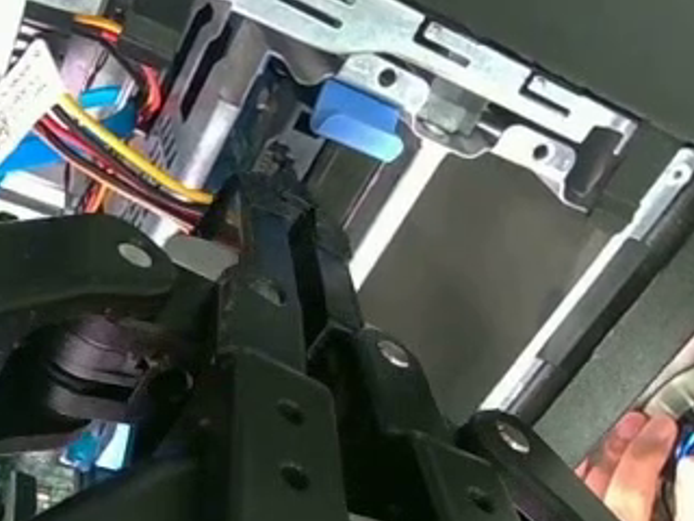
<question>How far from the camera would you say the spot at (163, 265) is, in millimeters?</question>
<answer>114 millimeters.</answer>
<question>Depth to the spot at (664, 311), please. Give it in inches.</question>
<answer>7.1 inches.</answer>
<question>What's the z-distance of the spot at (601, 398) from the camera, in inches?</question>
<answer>7.4 inches.</answer>
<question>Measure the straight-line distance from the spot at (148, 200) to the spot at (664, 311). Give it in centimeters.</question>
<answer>10.4 centimeters.</answer>
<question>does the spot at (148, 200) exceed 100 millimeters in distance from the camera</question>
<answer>Yes.</answer>
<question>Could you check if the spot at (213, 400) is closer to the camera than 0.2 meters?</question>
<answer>Yes.</answer>
